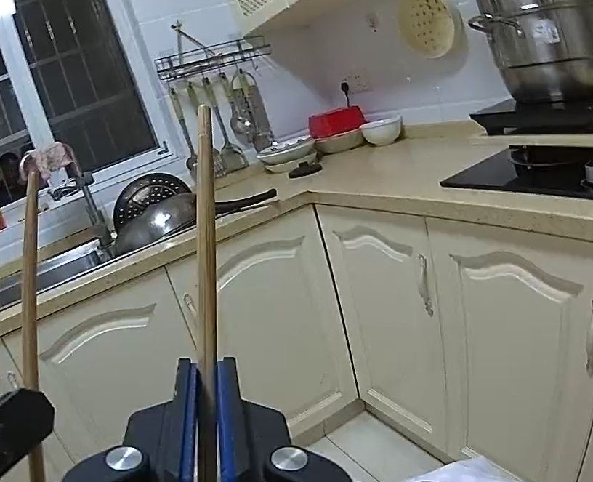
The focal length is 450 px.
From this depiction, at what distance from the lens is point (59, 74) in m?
1.411

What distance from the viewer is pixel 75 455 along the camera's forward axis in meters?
0.963

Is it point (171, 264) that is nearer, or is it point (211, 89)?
point (171, 264)

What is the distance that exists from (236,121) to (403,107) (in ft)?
2.075

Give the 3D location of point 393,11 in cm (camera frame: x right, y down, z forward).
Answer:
(36.2, -77.5, 137.3)

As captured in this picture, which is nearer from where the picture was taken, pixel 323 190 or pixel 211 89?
pixel 323 190

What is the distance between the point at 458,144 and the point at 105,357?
3.693 feet

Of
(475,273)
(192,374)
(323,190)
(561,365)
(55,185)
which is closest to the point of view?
(192,374)

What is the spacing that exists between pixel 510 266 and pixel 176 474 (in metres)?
0.766

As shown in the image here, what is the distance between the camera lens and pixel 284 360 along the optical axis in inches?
49.34

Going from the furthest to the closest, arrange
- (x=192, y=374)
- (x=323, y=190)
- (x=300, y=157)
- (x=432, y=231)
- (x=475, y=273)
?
(x=300, y=157), (x=323, y=190), (x=432, y=231), (x=475, y=273), (x=192, y=374)

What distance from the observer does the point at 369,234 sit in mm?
1060

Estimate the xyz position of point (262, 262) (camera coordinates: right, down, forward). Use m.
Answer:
(-0.088, 0.054, 1.169)

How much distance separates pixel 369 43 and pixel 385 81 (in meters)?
0.152

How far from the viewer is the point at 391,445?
1.288m

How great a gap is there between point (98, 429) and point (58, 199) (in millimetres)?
757

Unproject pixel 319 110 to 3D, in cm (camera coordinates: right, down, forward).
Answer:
(11.0, -55.6, 187.0)

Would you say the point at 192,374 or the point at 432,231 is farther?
the point at 432,231

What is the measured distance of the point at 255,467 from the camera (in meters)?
0.077

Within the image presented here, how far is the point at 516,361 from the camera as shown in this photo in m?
0.775

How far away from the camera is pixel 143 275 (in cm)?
101.4

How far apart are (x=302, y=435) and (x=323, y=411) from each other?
104mm

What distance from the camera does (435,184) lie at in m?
0.923
